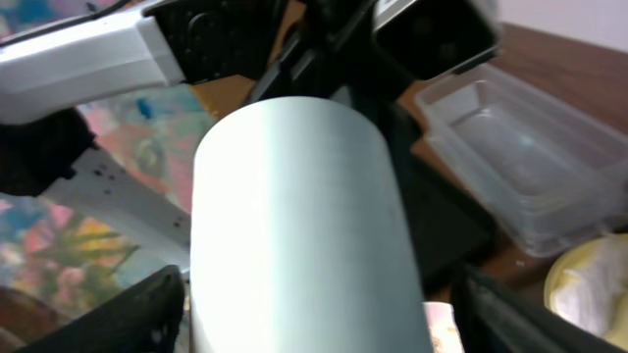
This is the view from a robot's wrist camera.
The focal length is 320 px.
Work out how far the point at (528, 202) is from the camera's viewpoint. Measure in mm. Approximately 342 millimeters.
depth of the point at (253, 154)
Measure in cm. Approximately 9.1 centimeters.
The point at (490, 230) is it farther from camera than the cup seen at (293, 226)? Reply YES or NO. YES.
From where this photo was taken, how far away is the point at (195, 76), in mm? Approximately 234 millimeters.
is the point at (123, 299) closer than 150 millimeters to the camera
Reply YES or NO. YES.
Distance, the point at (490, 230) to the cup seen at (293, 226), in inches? Approximately 16.6 inches.
